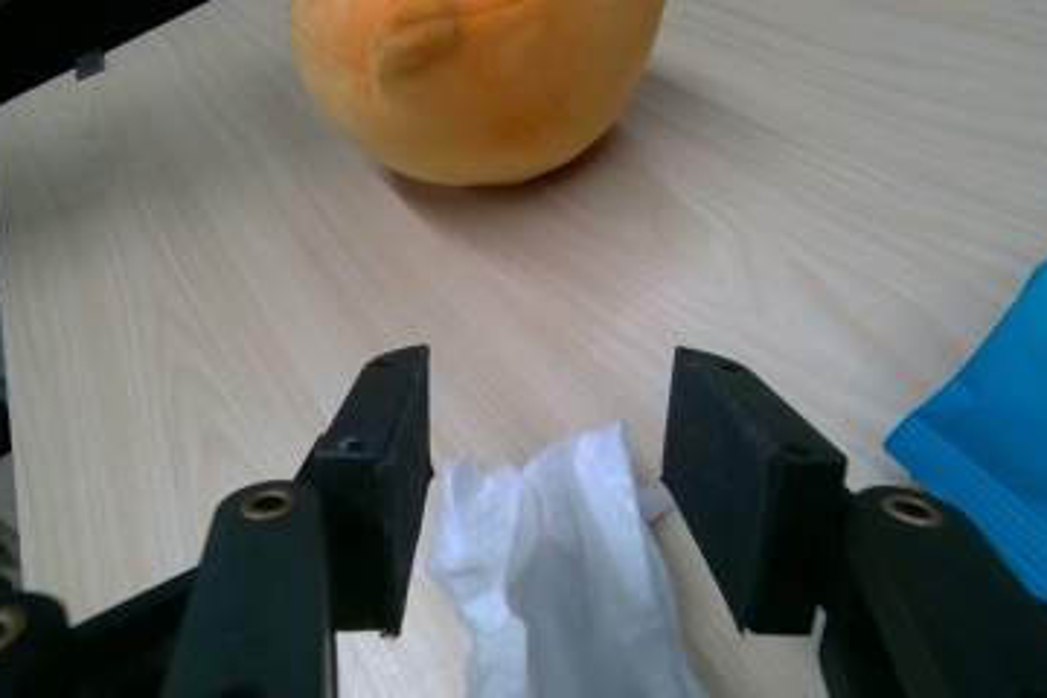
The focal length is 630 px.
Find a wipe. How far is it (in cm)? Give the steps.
Position in the image: (545, 562)
Edges: (450, 593), (662, 558)
Apparent size = sqrt((662 - 450)^2 + (593 - 558)^2) = 215 px
Physical size: about 5.1 cm
Depth = focal length * physical size / apparent size = 630 * 5.1 / 215 = 14.9 cm
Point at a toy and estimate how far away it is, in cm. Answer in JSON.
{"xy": [472, 88], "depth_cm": 19.9}
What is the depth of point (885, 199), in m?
0.21
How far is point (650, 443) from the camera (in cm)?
17.4
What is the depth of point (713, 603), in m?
0.14
